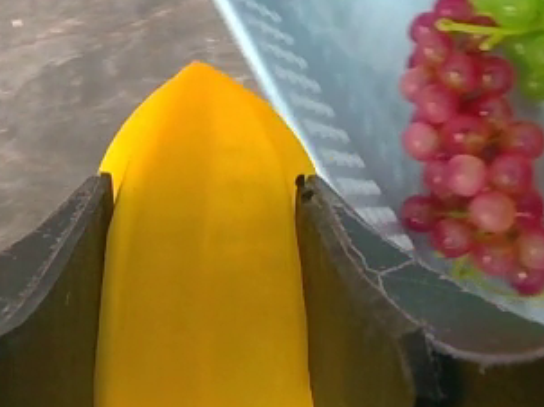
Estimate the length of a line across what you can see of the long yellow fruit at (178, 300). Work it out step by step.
True size: about 3.5 cm
Endpoints: (104, 302), (302, 297)
Apparent size = sqrt((302 - 104)^2 + (302 - 297)^2) = 198 px
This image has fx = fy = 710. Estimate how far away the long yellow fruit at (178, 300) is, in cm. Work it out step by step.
Distance from the camera = focal length * true size / apparent size = 710 * 3.5 / 198 = 12.6 cm
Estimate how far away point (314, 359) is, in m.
0.125
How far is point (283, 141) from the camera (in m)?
0.141
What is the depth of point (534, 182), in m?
0.301
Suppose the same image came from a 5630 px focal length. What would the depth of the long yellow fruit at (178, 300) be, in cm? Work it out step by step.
Distance from the camera = focal length * true size / apparent size = 5630 * 3.5 / 198 = 99.5 cm
